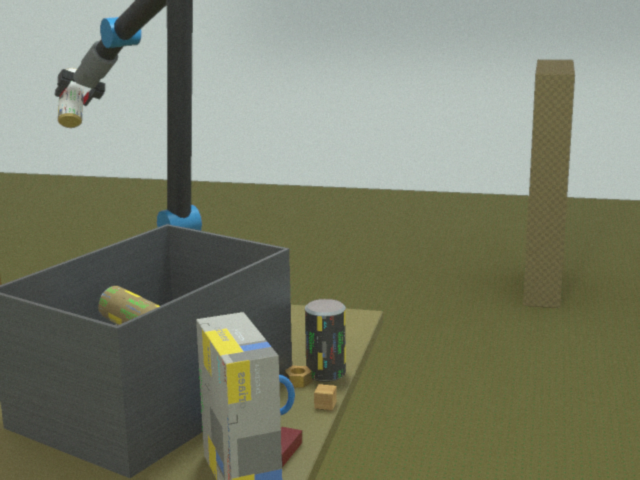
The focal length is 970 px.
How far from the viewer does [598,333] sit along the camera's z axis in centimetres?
386.8

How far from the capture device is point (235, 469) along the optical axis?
1.217 meters

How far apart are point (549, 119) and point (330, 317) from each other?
2586 millimetres

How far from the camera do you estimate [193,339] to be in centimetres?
138.3

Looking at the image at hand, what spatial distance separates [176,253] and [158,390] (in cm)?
39.5

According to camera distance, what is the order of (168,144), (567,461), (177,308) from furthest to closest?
(567,461) > (168,144) > (177,308)

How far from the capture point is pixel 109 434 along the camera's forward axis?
51.81 inches

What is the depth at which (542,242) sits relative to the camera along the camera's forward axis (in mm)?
4054

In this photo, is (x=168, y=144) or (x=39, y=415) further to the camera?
(x=168, y=144)

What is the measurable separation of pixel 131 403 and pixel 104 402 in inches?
1.54

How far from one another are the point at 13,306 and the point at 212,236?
0.378 meters

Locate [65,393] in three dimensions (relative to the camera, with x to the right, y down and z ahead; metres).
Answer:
(-0.352, 0.212, 1.347)

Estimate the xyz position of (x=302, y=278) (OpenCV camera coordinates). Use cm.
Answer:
(-8.1, 17.9, 452.8)

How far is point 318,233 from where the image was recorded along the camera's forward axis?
5191 millimetres

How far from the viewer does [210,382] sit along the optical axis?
1269 mm

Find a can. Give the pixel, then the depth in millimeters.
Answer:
(71, 105), 2127 millimeters

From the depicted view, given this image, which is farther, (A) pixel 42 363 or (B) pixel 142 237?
(B) pixel 142 237

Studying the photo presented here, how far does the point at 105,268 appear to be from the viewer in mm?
1572
